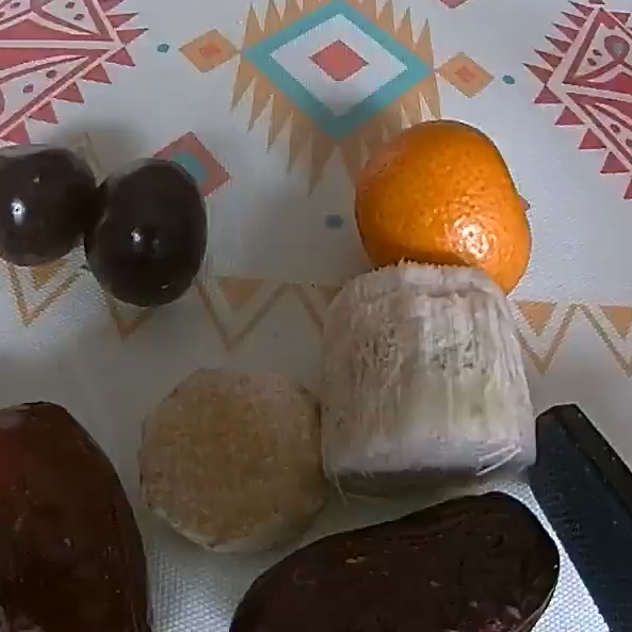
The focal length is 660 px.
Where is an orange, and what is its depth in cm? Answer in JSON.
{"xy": [435, 196], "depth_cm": 10.7}
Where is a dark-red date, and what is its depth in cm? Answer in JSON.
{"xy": [363, 629], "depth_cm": 6.6}
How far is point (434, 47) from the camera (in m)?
0.177
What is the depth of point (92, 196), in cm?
12.3
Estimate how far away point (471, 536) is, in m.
0.075
